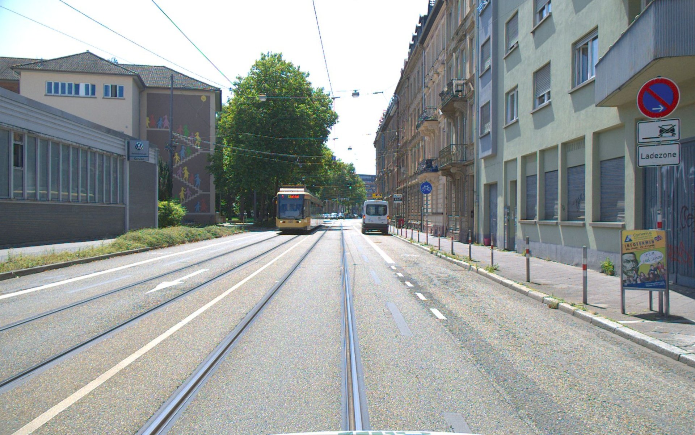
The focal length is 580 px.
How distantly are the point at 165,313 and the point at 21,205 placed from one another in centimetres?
1874

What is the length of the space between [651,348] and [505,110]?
18193 millimetres

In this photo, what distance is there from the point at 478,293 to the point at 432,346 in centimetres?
552

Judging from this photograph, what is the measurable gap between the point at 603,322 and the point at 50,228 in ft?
82.5

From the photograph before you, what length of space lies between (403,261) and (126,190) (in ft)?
74.7

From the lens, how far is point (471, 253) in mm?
22392

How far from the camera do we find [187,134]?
6250cm

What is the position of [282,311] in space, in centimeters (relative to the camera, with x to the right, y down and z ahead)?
(-113, 149, 944)

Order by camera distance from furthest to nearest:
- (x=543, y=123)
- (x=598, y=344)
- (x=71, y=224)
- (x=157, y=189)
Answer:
(x=157, y=189), (x=71, y=224), (x=543, y=123), (x=598, y=344)

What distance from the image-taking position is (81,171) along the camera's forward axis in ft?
97.9

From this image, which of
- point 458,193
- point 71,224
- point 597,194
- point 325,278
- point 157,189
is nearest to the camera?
point 325,278

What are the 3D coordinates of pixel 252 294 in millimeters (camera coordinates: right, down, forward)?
(-1935, 1478, 11287)

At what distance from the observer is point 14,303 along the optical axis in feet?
33.1

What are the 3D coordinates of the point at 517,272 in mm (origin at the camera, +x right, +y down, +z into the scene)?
(4299, 1451, 15344)

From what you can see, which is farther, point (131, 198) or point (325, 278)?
point (131, 198)

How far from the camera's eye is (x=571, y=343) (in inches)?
292

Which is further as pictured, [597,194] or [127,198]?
[127,198]

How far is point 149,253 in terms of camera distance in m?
22.8

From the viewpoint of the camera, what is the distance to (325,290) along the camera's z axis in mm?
12113

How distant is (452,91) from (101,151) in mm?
20573

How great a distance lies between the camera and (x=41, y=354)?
632cm

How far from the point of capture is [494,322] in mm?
8715

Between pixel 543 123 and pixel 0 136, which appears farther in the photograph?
pixel 0 136
